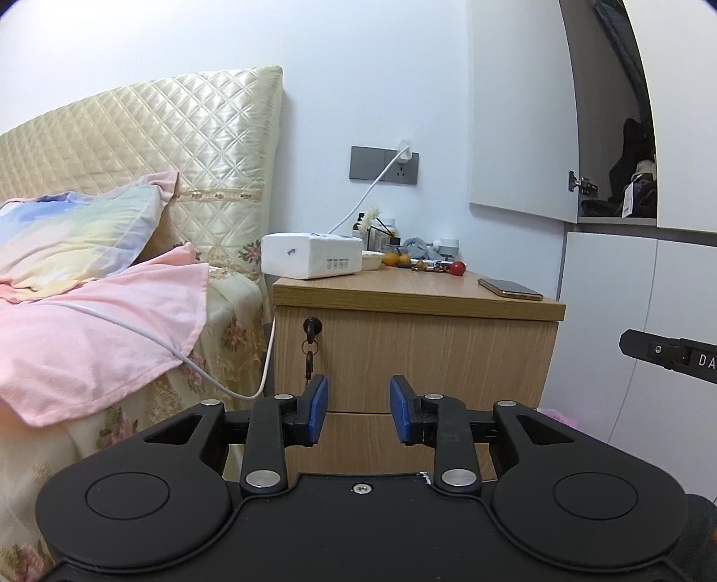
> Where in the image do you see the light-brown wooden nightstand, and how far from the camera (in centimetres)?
[416, 344], 41 centimetres
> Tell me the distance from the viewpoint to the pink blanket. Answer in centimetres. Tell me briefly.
Roughly 21 centimetres.
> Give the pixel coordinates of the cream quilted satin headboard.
[179, 134]
